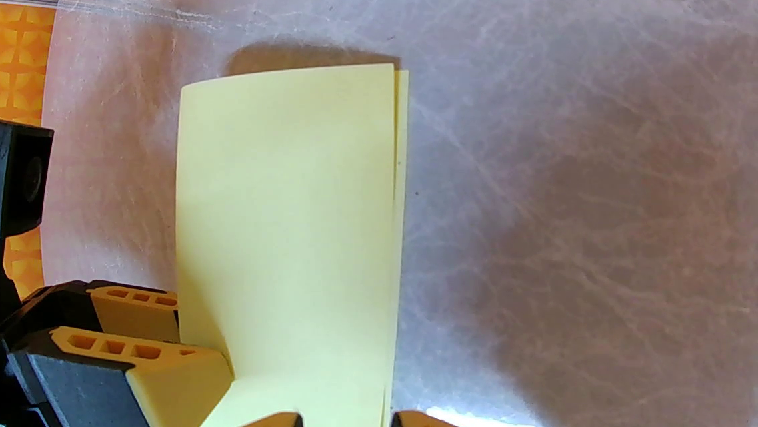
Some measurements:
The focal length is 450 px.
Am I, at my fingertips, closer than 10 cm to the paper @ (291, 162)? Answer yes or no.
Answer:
yes
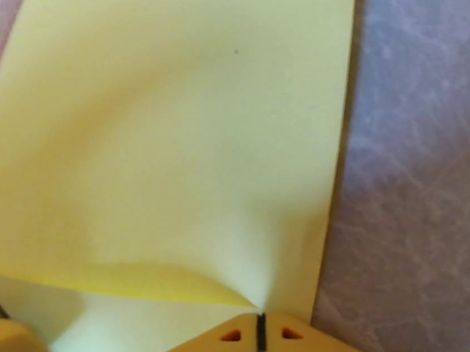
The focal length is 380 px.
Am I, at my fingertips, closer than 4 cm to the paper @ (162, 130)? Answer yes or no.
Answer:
no
